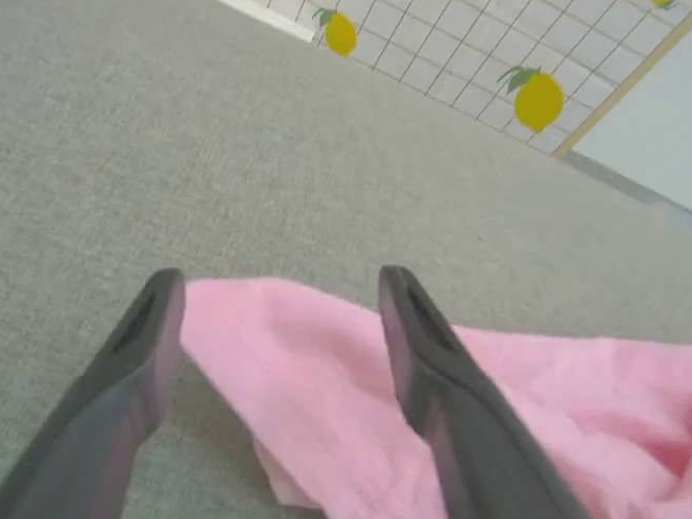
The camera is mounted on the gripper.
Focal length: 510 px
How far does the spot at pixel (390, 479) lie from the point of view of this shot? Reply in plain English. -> Looks like 14.6 centimetres.
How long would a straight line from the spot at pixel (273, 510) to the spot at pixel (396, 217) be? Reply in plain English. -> Straight line: 14.2 centimetres.
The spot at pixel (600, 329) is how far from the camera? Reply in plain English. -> Approximately 26.3 centimetres.
